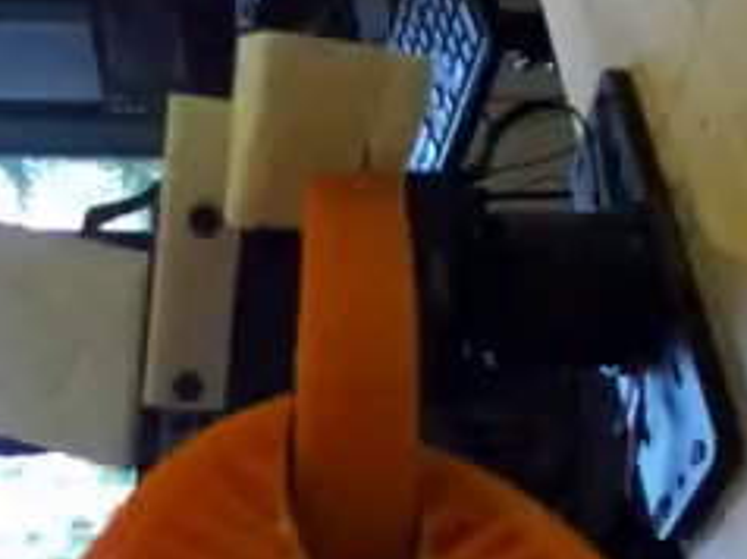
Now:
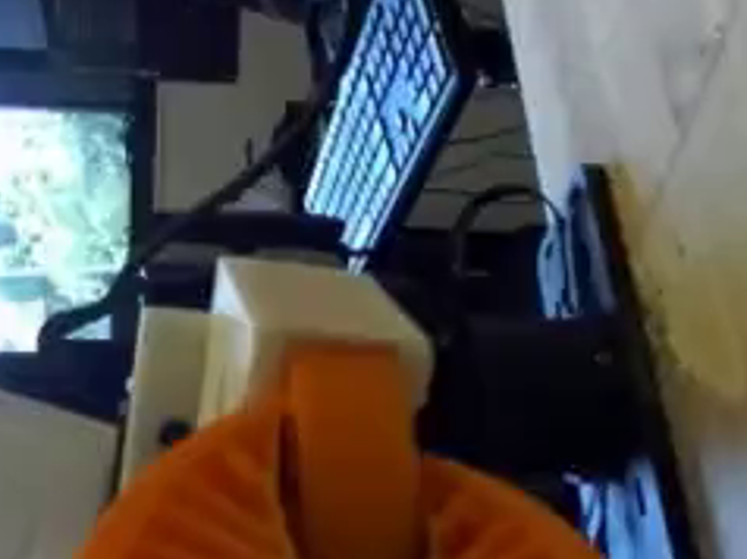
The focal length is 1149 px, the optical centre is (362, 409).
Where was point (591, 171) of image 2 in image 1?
[615, 75]
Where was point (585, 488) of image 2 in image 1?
[622, 378]
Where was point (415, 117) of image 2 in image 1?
[451, 88]
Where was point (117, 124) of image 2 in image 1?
hidden
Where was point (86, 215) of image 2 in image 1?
hidden
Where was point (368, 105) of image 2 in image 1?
hidden
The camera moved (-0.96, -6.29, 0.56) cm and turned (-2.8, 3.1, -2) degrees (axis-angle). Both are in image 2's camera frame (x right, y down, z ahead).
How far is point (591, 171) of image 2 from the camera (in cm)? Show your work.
Same point in image 1: (615, 75)
Lens distortion: small
Corrected for the turn = (615, 75) rotated by (2.8, -3.1, 2) degrees = (566, 25)
Shift in y = 25 − 171 = -146 px
Pixels from centre = 25 − 409 = -384 px
Depth = (focal length × move down − pixels from centre × move ahead) / shift = (1149 × (-6.29) − (-384) × 0.56) / (-146) = (-7227.21 − (-215.04)) / (-146) = -7012.17 / (-146) = 48.0 cm
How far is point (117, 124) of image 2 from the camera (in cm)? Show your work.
Same point in image 1: hidden, so can't triangulate
Depth ≈ 276.0 cm
